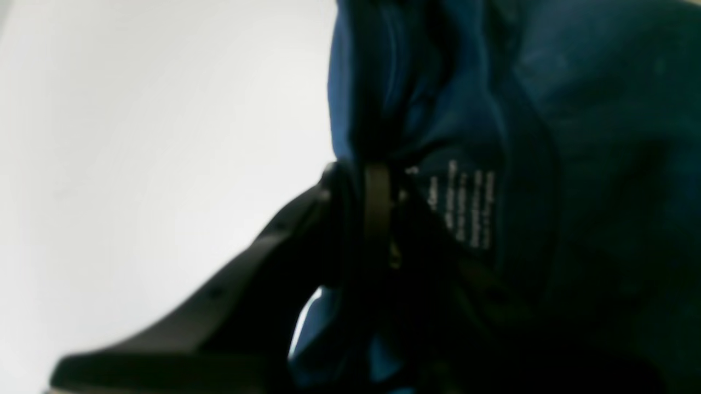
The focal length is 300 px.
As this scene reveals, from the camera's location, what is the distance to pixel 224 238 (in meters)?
0.146

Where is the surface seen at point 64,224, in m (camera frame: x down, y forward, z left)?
(0.014, 0.172, 0.171)

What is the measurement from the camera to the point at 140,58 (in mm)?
168

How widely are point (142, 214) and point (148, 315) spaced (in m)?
0.053

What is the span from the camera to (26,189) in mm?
182

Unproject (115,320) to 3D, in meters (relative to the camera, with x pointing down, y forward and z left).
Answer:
(0.065, 0.157, 0.129)

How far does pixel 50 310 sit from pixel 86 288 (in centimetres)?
3.2

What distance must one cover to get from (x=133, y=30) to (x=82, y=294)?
0.506ft

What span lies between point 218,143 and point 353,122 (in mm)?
78

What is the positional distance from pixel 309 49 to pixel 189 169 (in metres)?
0.086

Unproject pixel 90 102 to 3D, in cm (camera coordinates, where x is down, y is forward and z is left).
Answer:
(-5.9, 17.5, 15.9)

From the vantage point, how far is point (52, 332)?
168mm

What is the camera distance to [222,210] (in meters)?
0.147

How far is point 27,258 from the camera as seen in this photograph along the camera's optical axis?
0.177 metres

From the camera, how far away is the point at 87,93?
0.176 m

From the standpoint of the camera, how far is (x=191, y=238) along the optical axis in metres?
0.150

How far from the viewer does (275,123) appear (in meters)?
0.143

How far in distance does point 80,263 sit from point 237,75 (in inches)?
5.47
